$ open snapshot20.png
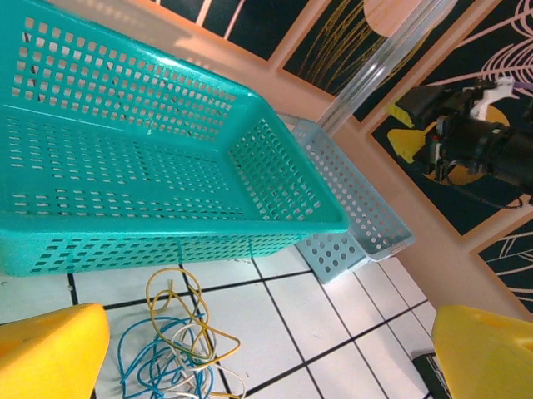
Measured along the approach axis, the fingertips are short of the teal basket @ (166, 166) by 32.4 cm.
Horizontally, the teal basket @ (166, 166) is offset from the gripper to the left.
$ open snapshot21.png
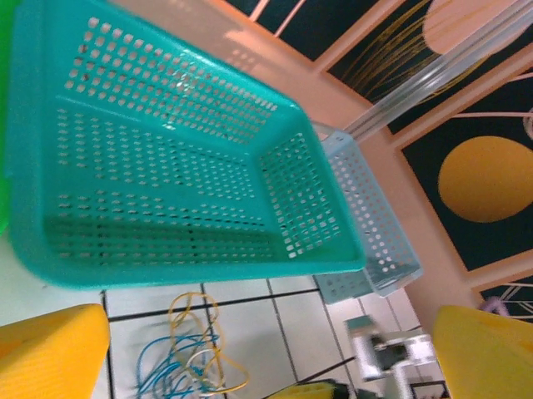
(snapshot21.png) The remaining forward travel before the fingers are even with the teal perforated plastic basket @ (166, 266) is 9.7 cm.
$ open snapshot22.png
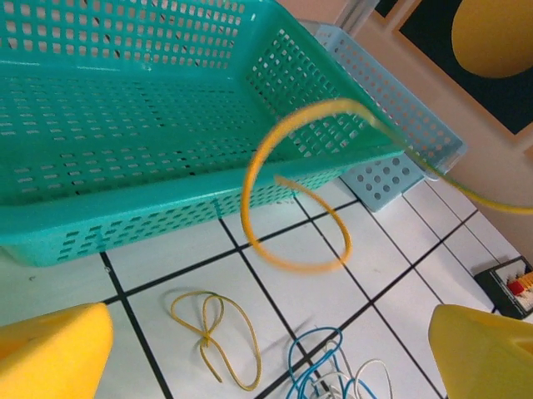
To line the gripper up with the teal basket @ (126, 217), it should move 5.7 cm left and 0.8 cm up.
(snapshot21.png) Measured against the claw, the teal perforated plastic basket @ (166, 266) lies left.
